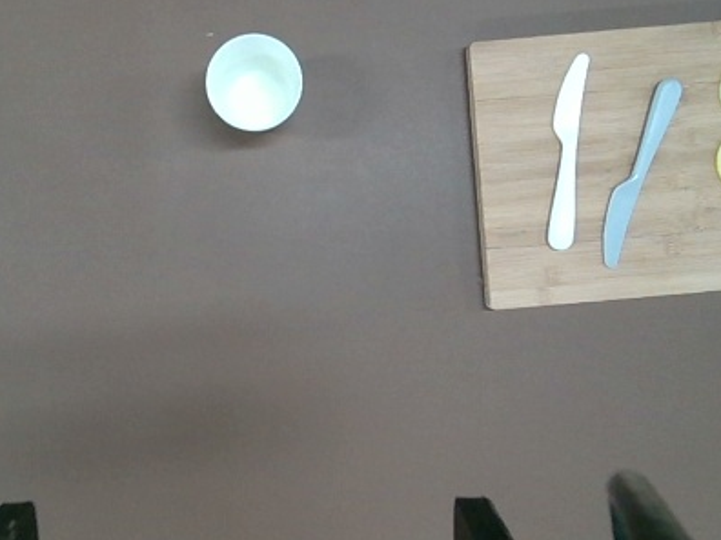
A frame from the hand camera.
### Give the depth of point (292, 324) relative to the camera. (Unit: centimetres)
64.2 centimetres

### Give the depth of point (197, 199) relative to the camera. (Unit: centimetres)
62.8 centimetres

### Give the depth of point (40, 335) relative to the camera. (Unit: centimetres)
62.2 centimetres

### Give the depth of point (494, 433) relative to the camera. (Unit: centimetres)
66.4 centimetres

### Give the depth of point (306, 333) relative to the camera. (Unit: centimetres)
64.3 centimetres

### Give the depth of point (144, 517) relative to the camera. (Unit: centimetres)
64.1 centimetres

